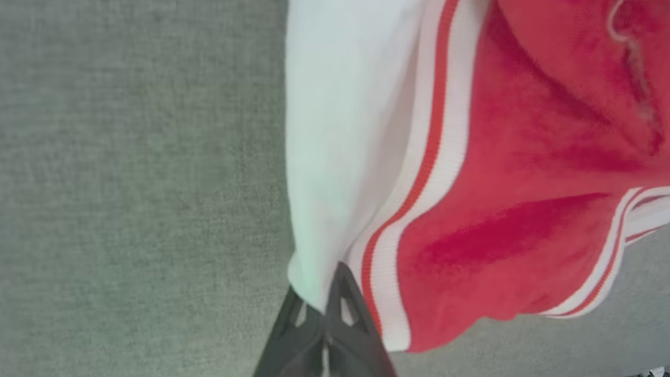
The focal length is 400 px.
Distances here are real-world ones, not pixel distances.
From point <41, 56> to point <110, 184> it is 3.4 cm.
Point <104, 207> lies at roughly 10.6 cm from the camera.
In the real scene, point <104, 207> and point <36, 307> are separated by 3.6 cm, point to point.
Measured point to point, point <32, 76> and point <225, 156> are 4.9 cm apart.
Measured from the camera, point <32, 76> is 9.2 cm away.
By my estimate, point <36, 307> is 10.7 cm from the camera.
